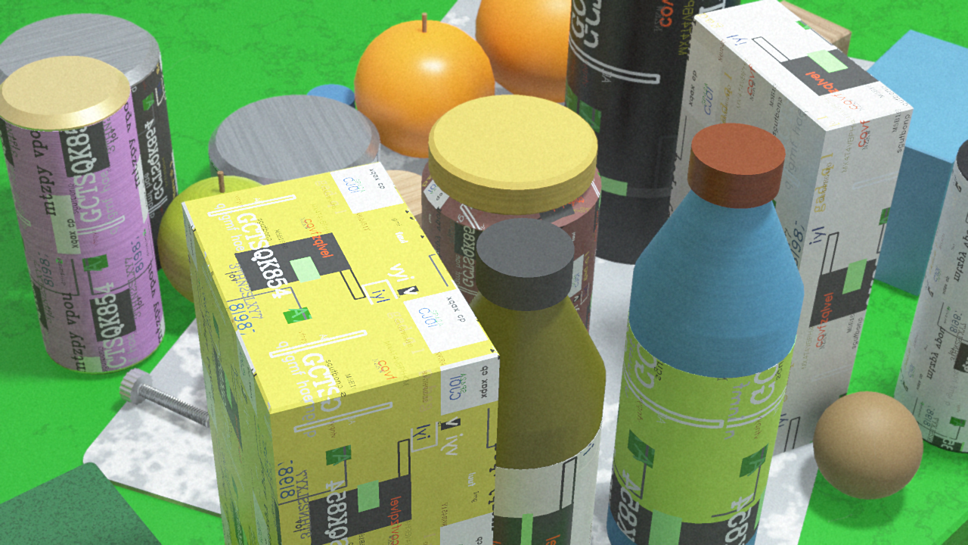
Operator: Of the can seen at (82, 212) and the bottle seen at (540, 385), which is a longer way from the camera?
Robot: the can
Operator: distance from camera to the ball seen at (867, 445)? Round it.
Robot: roughly 58 cm
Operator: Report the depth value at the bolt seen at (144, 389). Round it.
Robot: roughly 63 cm
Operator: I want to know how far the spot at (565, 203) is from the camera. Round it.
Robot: roughly 56 cm
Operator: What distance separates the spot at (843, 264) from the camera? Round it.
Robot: roughly 57 cm
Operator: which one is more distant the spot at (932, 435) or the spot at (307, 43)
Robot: the spot at (307, 43)
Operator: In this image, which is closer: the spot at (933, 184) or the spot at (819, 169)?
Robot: the spot at (819, 169)
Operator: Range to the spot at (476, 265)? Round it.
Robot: roughly 46 cm
